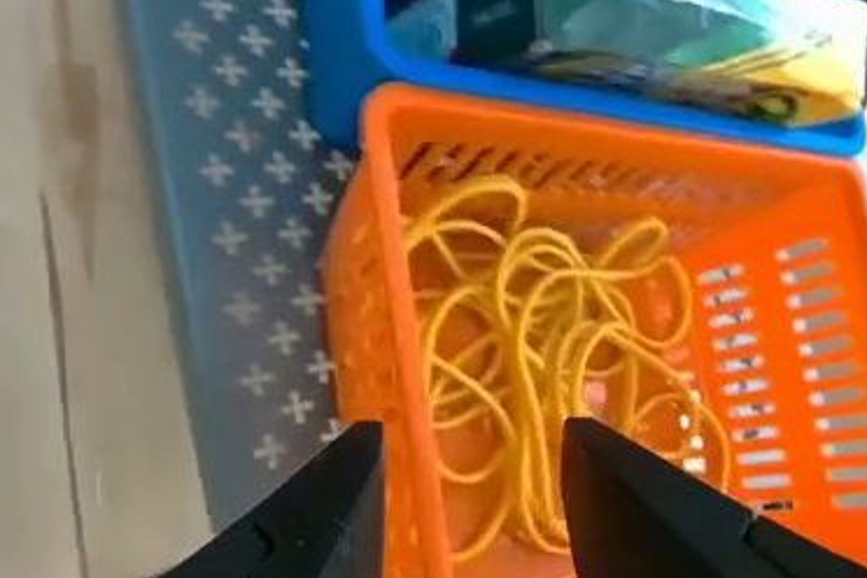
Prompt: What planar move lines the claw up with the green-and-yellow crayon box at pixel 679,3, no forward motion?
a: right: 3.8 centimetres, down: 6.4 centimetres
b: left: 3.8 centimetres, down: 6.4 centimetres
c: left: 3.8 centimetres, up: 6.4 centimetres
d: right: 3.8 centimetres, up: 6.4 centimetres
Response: d

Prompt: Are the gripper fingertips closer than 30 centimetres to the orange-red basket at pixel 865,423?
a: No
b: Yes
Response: b

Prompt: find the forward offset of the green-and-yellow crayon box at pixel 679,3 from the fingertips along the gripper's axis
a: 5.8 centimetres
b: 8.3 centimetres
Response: a

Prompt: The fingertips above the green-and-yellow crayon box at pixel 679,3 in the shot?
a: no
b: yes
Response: a

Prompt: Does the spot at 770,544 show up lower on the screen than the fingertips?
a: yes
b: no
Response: a

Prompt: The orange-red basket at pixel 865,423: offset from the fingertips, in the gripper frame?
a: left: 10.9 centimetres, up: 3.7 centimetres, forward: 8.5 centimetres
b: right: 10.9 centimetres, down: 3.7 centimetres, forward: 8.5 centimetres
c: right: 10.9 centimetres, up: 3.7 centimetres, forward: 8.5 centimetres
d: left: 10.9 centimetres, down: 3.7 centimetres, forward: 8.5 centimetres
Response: b

